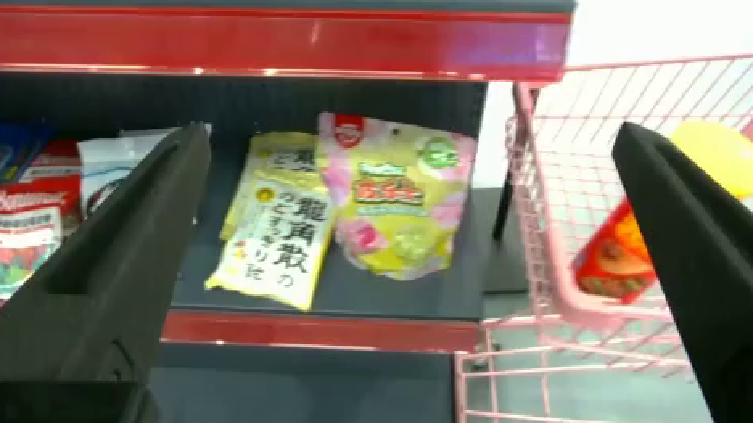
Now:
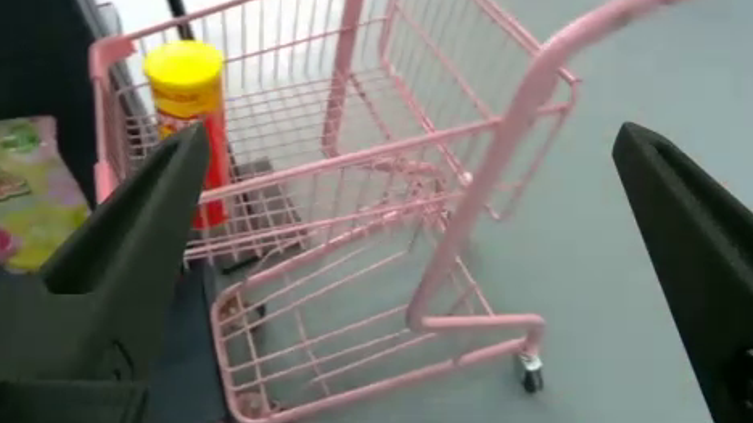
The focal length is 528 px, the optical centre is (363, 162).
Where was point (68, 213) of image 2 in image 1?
[437, 233]
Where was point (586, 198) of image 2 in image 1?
out of view
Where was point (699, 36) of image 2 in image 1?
out of view
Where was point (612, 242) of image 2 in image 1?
out of view
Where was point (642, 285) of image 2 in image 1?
out of view
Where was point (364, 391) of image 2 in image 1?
out of view
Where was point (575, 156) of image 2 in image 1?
out of view
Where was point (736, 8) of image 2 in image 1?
out of view
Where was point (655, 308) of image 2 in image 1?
out of view
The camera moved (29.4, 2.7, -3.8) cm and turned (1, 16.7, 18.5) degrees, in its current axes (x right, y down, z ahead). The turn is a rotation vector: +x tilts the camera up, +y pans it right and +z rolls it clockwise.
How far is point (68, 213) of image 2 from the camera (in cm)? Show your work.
Match in image 1: (437, 233)
Lens distortion: small
Corrected for the turn = (437, 233) rotated by (-1, -16.7, -18.5) degrees = (305, 240)
Disparity in x = 305 − 68 = 237 px
Pixels from centre = 305 − 363 = -58 px
Depth = (focal length × move right − pixels from centre × move ahead) / disparity = (528 × 29.4 − (-58) × (-3.8)) / 237 = (15523.2 − 220.4) / 237 = 15302.8 / 237 = 64.6 cm
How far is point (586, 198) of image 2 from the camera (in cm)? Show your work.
Match in image 1: out of view, so can't triangulate
Depth ≈ 148.1 cm
